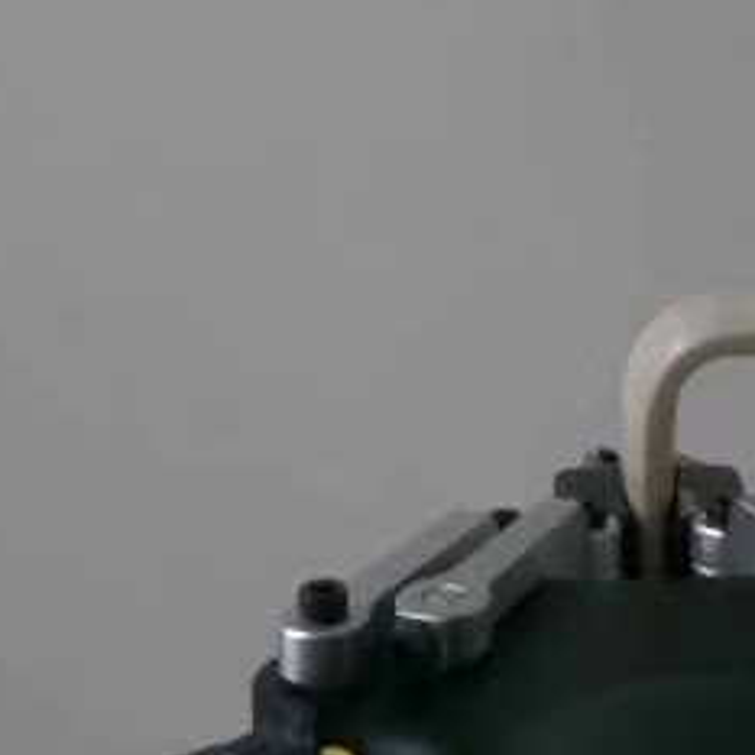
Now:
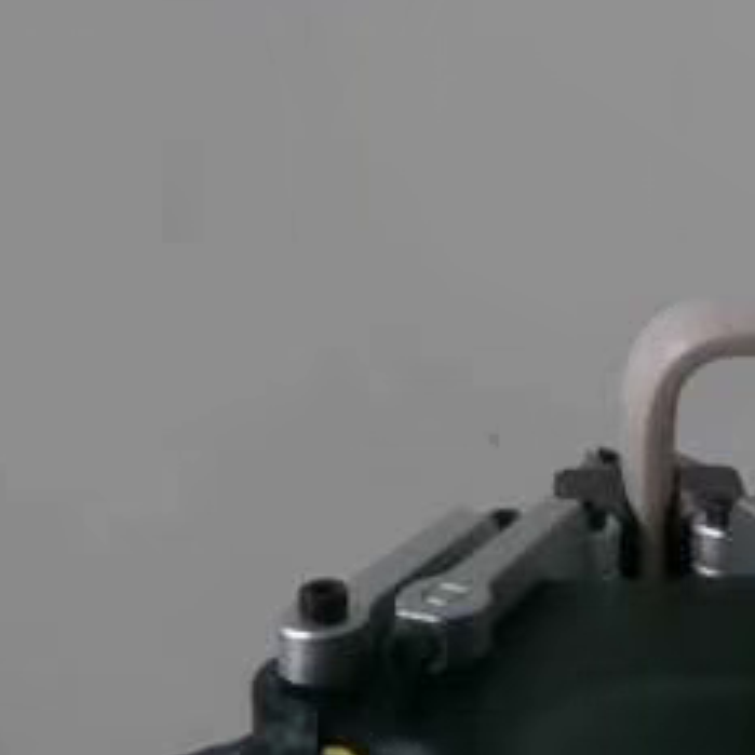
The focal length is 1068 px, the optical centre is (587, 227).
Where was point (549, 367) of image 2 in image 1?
out of view
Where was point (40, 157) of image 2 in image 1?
out of view
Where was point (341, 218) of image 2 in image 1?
out of view
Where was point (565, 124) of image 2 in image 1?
out of view
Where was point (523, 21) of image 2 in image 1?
out of view
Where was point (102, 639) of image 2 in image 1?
out of view
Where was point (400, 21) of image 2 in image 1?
out of view
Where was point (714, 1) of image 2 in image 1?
out of view
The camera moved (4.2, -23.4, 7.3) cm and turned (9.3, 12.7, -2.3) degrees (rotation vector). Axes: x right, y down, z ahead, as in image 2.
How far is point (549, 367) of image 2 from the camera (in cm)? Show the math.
Match in image 1: out of view, so can't triangulate
Estimated depth ≈ 49.1 cm
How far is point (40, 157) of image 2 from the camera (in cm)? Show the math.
Match in image 1: out of view, so can't triangulate
Estimated depth ≈ 47.8 cm
